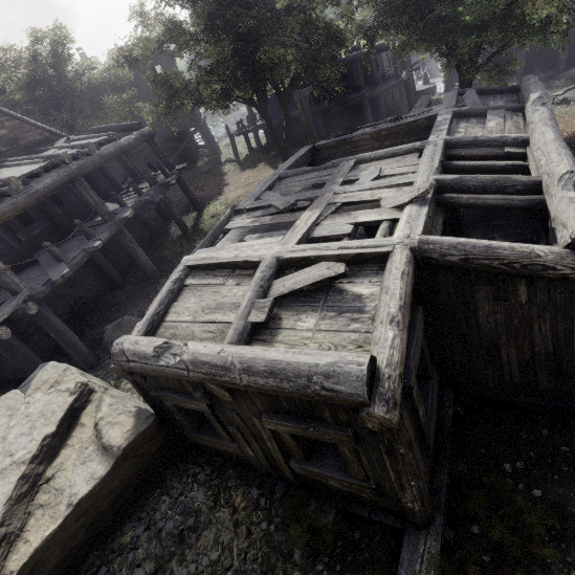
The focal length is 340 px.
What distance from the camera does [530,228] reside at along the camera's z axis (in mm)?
8715

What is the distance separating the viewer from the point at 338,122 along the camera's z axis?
25.8m

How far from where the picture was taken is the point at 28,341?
11.4 metres

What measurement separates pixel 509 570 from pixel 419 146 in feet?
25.7

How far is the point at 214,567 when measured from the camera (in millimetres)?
5386

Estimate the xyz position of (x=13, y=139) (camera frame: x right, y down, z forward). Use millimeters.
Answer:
(-10294, -5607, 13074)

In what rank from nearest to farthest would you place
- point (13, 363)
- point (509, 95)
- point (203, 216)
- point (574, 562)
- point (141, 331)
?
1. point (574, 562)
2. point (141, 331)
3. point (509, 95)
4. point (13, 363)
5. point (203, 216)

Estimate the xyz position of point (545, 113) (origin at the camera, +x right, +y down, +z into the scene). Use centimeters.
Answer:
(568, -383, 689)

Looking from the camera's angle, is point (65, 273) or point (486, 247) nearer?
point (486, 247)

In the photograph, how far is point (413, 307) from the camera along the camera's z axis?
4.82 metres

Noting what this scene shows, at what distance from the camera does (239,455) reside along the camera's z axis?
5.99 metres

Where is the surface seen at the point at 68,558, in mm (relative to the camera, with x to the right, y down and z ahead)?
(-3533, 4396, 5870)

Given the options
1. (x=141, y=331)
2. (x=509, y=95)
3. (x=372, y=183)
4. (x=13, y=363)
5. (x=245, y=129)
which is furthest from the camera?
(x=245, y=129)

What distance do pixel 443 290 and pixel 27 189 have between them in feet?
39.2

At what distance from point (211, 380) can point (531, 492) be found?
479 cm

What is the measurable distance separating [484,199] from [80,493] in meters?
8.06

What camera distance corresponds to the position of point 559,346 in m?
4.65

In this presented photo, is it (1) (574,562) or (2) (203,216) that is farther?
(2) (203,216)

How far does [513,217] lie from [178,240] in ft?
46.9

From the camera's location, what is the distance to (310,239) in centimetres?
624

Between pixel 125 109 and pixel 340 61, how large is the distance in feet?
49.6

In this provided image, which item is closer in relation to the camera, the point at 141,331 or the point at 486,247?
the point at 486,247

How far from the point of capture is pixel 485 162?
21.9 ft
